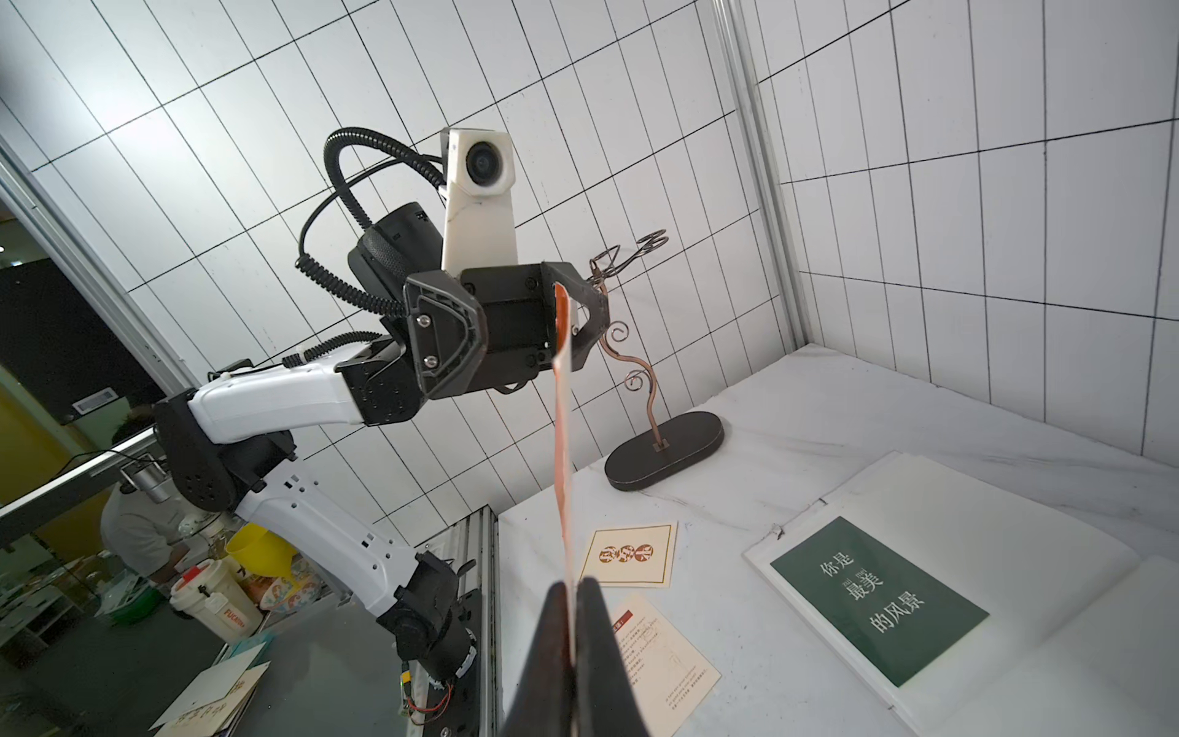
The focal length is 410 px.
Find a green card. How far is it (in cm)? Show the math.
Location: (894, 610)
Edges: (839, 631), (907, 560)
Apparent size = √((907 - 839)² + (631 - 560)²) = 98 px
Real size ≈ 9.8 cm
Depth = focal length · real size / apparent size = 410 · 9.8 / 98 = 41.0 cm
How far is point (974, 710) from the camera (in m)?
0.304
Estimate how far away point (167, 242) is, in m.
0.635
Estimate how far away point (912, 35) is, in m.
0.461
